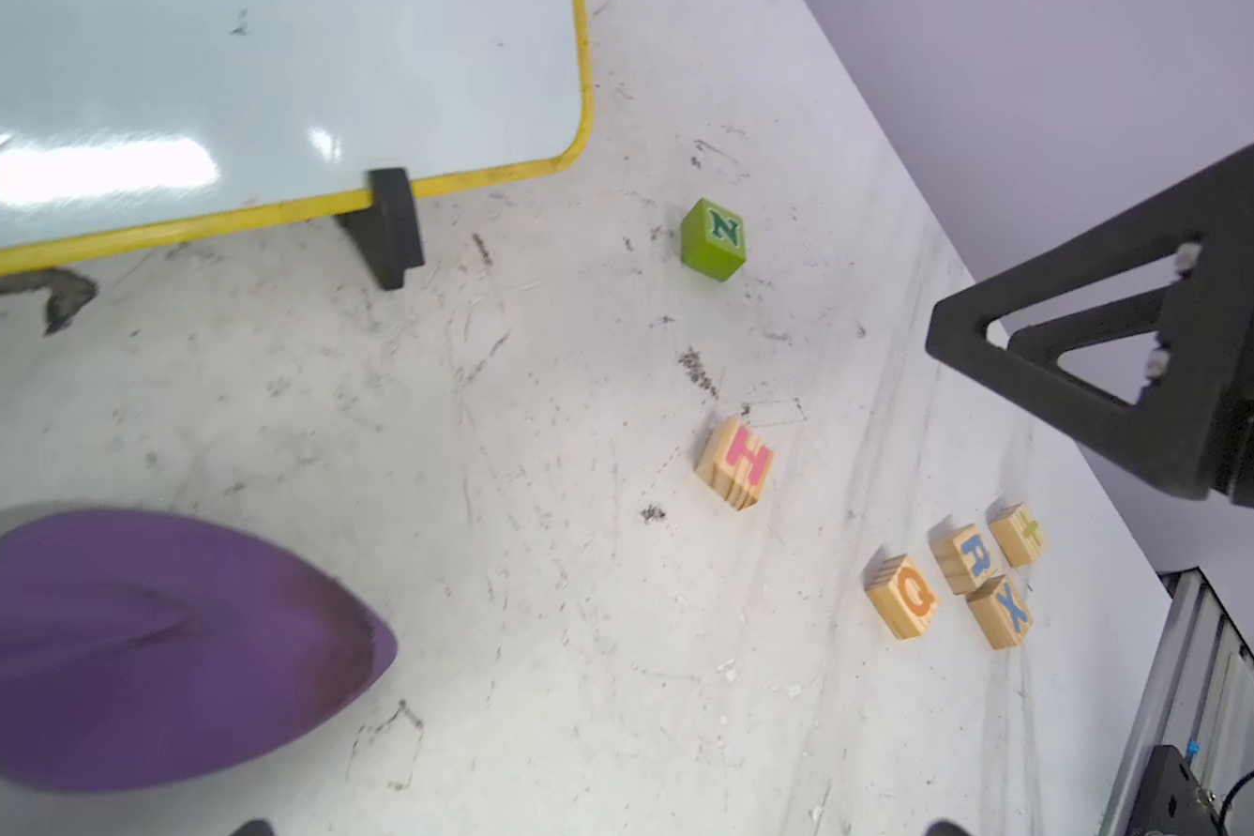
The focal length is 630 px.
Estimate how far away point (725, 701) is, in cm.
26.5
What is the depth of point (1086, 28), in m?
0.463
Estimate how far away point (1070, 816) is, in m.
0.360
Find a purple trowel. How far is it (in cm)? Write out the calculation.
Position in the image: (138, 646)
Endpoints: (74, 511), (171, 781)
Size in the image = √((171 − 74)² + (781 − 511)²) = 287 px
Actual size ≈ 7.1 cm
Depth = focal length × actual size ÷ size in the image = 630 × 7.1 ÷ 287 = 15.6 cm
